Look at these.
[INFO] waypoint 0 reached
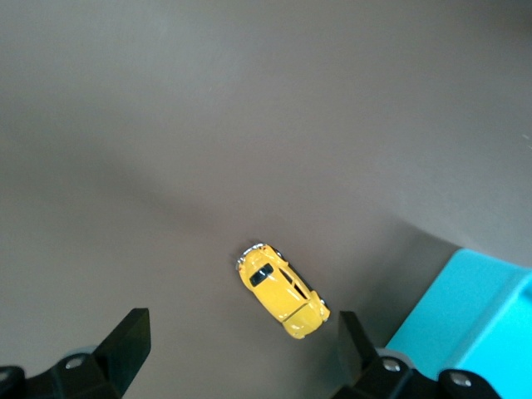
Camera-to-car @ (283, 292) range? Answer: 30.8 cm.
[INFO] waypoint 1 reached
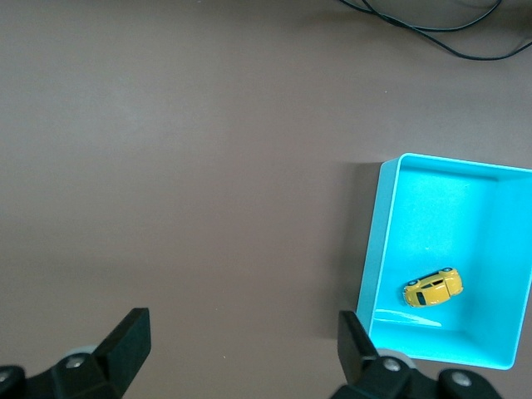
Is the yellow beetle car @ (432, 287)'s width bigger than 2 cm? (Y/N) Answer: Y.
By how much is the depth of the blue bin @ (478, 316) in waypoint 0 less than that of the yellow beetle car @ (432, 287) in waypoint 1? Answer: 33.2 cm.
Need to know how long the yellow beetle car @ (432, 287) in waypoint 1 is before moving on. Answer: 10.4 cm.
